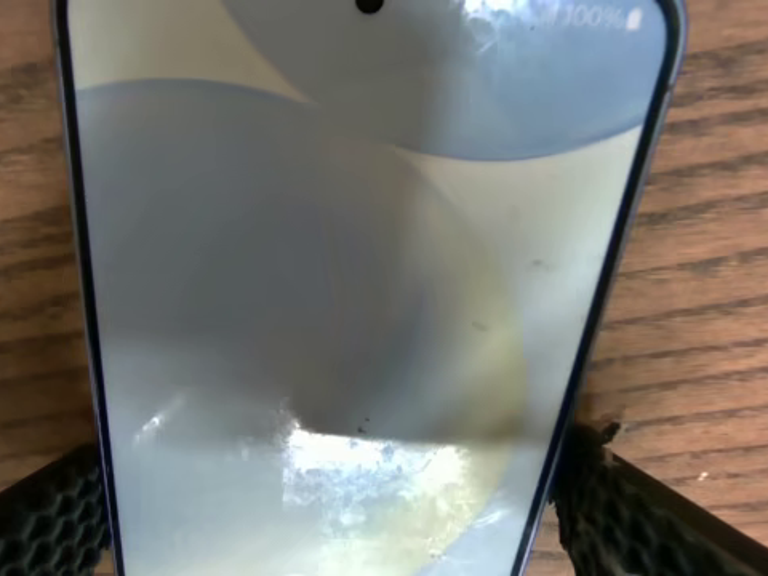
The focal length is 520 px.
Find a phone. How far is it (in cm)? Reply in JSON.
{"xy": [359, 162], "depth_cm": 6.9}
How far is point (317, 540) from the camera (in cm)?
9.4
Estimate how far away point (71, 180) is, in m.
0.077
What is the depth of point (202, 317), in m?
0.078
